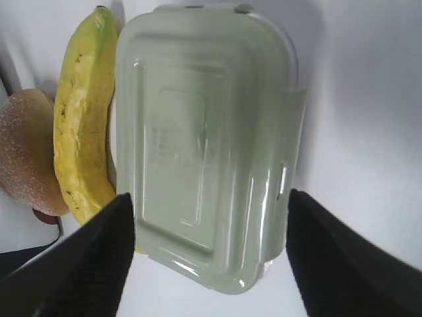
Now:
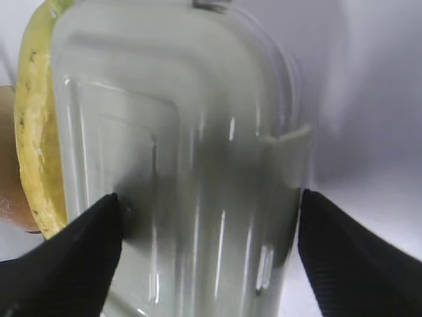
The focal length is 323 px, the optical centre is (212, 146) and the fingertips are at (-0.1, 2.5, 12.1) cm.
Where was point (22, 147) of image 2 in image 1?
[61, 135]
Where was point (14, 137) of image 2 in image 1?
[52, 128]
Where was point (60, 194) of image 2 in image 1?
[92, 176]
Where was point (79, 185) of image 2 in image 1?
[137, 145]
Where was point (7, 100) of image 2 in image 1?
[39, 99]
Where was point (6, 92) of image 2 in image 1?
[36, 93]
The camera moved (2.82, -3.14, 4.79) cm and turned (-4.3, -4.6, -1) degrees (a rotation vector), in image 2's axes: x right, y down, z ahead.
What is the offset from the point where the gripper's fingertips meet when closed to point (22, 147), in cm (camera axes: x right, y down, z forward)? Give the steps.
Same point in image 1: (61, 135)
Lens distortion: small
With the camera's turn undone = (61, 135) rotated by (4.3, 4.6, 1) degrees = (91, 109)
Disparity in x = 91 - 22 = 69 px
Pixels from centre = 91 - 212 = -121 px
Depth = (focal length * move right - pixels from centre * move ahead) / disparity = (323 * 2.82 - (-121) * 4.79) / 69 = (910.86 - (-579.59)) / 69 = 1490.45 / 69 = 21.6 cm
Right of the camera = (x - centre x) * depth / focal length = (22 - 212) * 21.6 / 323 = -12.7 cm
Down from the camera = (y - centre y) * depth / focal length = (147 - 146) * 21.6 / 323 = 0.1 cm
From the fingertips = (right, down, depth) - fingertips = (-12.7, 0.1, 21.6) - (-0.1, 2.5, 12.1) = (-12.6, -2.4, 9.5) cm
Between the fingers? no
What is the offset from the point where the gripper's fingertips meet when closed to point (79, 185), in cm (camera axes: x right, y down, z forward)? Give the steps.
Same point in image 1: (137, 145)
Lens distortion: small
With the camera's turn undone = (137, 145) rotated by (4.3, 4.6, 1) degrees = (164, 120)
Disparity in x = 164 - 79 = 85 px
Pixels from centre = 164 - 212 = -48 px
Depth = (focal length * move right - pixels from centre * move ahead) / disparity = (323 * 2.82 - (-48) * 4.79) / 85 = (910.86 - (-229.92)) / 85 = 1140.78 / 85 = 13.4 cm
Right of the camera = (x - centre x) * depth / focal length = (79 - 212) * 13.4 / 323 = -5.5 cm
Down from the camera = (y - centre y) * depth / focal length = (185 - 146) * 13.4 / 323 = 1.6 cm
From the fingertips = (right, down, depth) - fingertips = (-5.5, 1.6, 13.4) - (-0.1, 2.5, 12.1) = (-5.4, -0.9, 1.3) cm
Between the fingers? no
